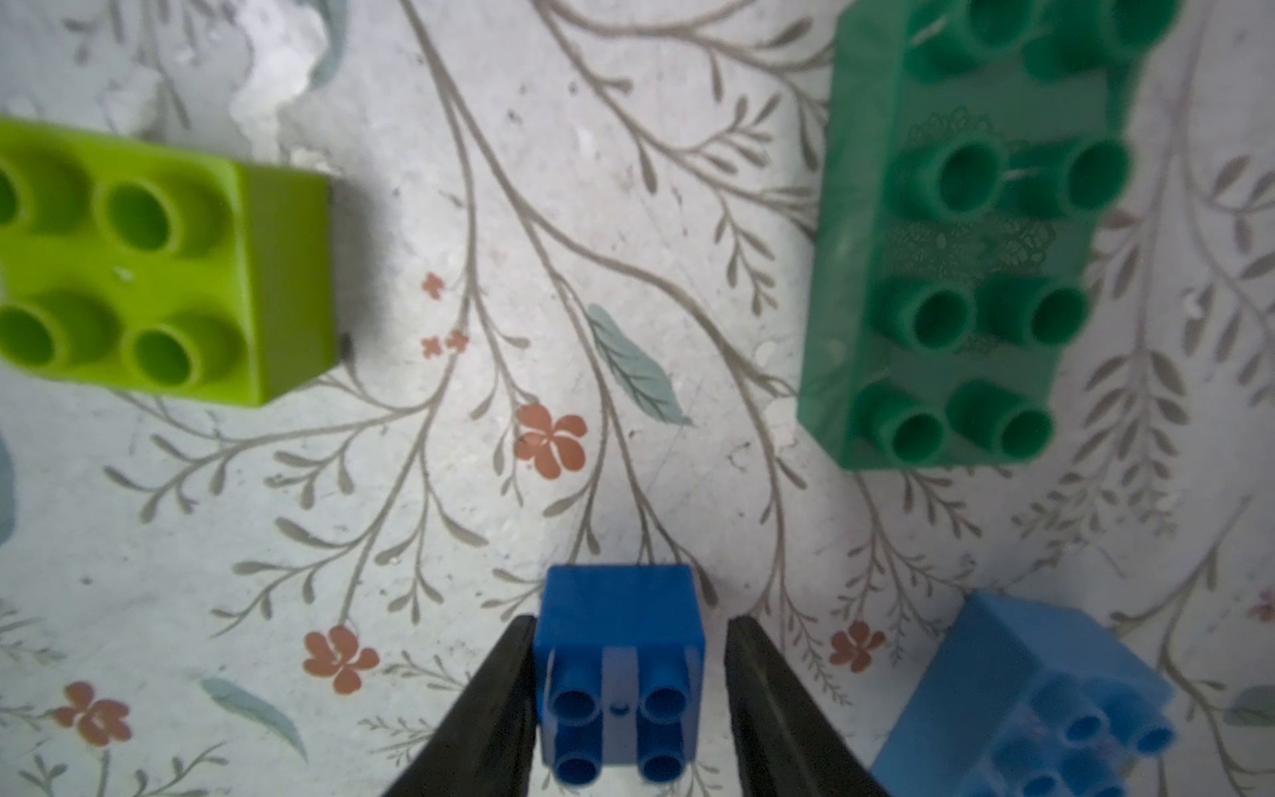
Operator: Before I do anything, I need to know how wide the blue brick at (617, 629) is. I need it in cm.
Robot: About 3 cm
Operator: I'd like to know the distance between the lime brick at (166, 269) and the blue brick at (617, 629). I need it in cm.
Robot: About 8 cm
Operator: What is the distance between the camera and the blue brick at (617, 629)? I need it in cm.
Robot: About 8 cm
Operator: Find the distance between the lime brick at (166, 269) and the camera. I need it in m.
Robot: About 0.06 m
